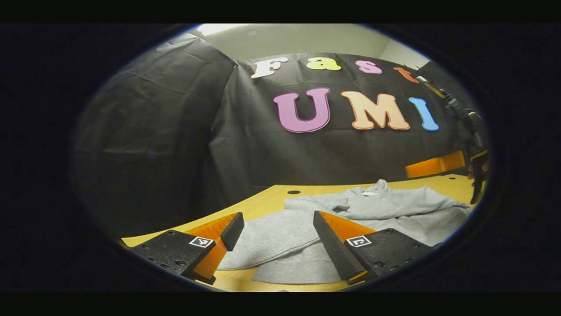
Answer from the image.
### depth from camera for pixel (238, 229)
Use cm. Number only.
12.6

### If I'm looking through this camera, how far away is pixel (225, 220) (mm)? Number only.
117

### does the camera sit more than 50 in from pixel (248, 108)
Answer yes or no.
no

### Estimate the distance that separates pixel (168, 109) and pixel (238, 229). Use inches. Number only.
25.2

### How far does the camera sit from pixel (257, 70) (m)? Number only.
0.723

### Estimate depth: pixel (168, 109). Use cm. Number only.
42.2

